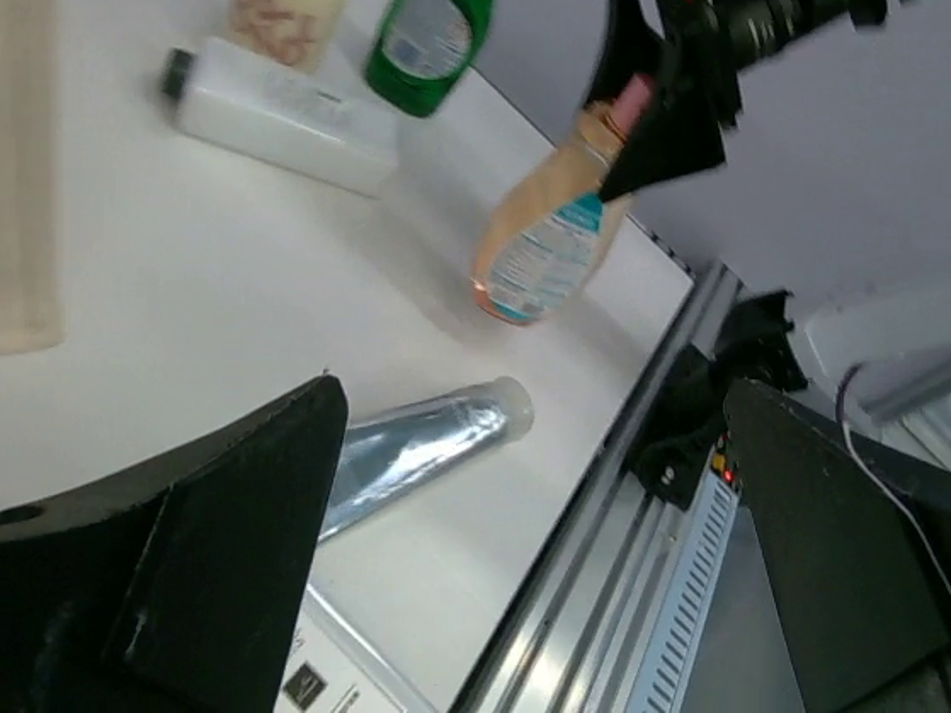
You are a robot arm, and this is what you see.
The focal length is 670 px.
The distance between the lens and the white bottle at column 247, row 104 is 48.3 cm.
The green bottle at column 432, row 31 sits 61.1 cm from the camera.
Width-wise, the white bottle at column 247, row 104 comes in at 7.6 cm.
